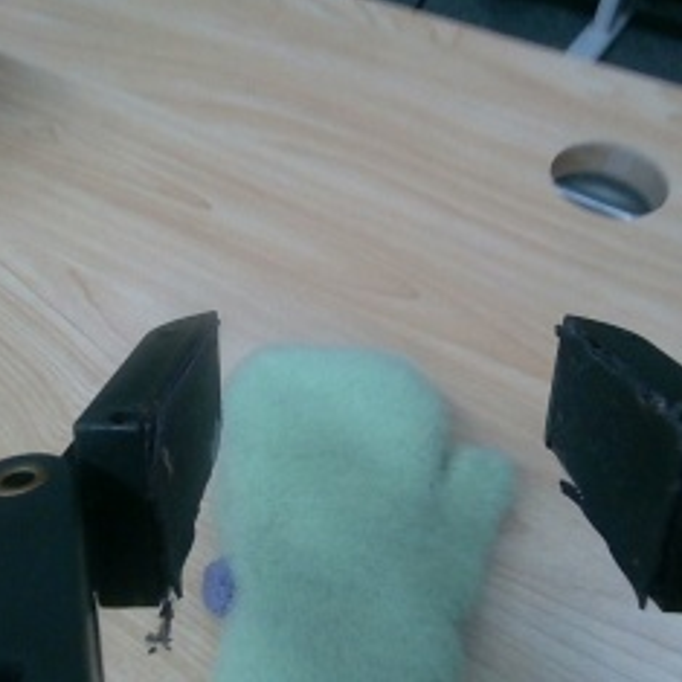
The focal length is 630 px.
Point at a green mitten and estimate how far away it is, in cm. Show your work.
Position in the image: (361, 509)
Edges: (221, 514), (499, 518)
Span in the image = √((499 - 221)² + (518 - 514)²) = 278 px
Physical span ≈ 7.8 cm
Distance = focal length × physical span / span in the image = 630 × 7.8 / 278 = 17.7 cm
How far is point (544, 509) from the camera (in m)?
0.191
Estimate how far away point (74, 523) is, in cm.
6.3
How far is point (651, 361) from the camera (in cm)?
8.1
